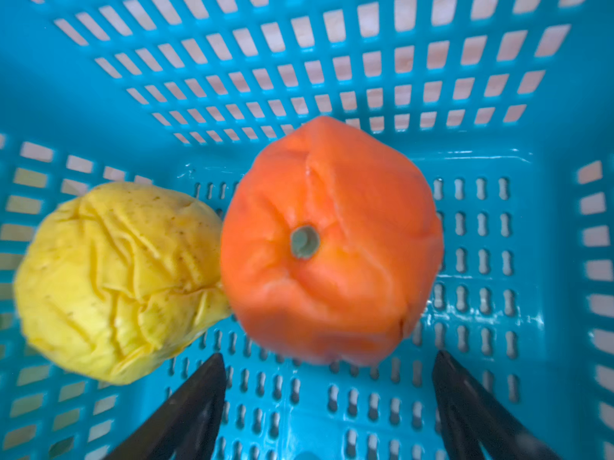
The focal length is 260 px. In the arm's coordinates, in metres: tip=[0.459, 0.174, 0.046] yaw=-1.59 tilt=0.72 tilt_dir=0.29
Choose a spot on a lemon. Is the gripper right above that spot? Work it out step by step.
Lemon: at (115, 279)
Spot straight below the gripper: (341, 346)
Offset right in the picture ≈ -0.061 m
Offset up in the picture ≈ 0.029 m
Picture right, in the arm's axes = (cos(yaw), sin(yaw)) = (cos(-1.59), sin(-1.59)) = (-0.019, -1.000)
Picture up, in the arm's axes = (-sin(yaw), cos(yaw)) = (1.000, -0.019)
Move = offset right × picture right + offset up × picture up = -0.061 × (-0.019, -1.000) + 0.029 × (1.000, -0.019) = (0.030, 0.060) m
New position = tip + move = (0.459, 0.174) + (0.030, 0.060) = (0.489, 0.234) m
Length of the move = √(0.030² + 0.060²) = 0.067 m
Lined up (within 0.02 m)? 0.067 ≥ 0.02, so no
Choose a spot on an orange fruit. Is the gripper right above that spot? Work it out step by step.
Orange fruit: at (330, 247)
Spot straight below the gripper: (341, 346)
Offset right in the picture ≈ 0.012 m, ignoring height (the point only appears left of the landing spot because of the viewpoint)
Offset up in the picture ≈ 0.035 m
Picture right, in the arm's axes = (cos(yaw), sin(yaw)) = (cos(-1.59), sin(-1.59)) = (-0.019, -1.000)
Picture up, in the arm's axes = (-sin(yaw), cos(yaw)) = (1.000, -0.019)
Move = offset right × picture right + offset up × picture up = 0.012 × (-0.019, -1.000) + 0.035 × (1.000, -0.019) = (0.035, -0.013) m
New position = tip + move = (0.459, 0.174) + (0.035, -0.013) = (0.494, 0.161) m
Length of the move = √(0.035² + (-0.013)²) = 0.037 m
Lined up (within 0.02 m)? 0.037 ≥ 0.02, so no
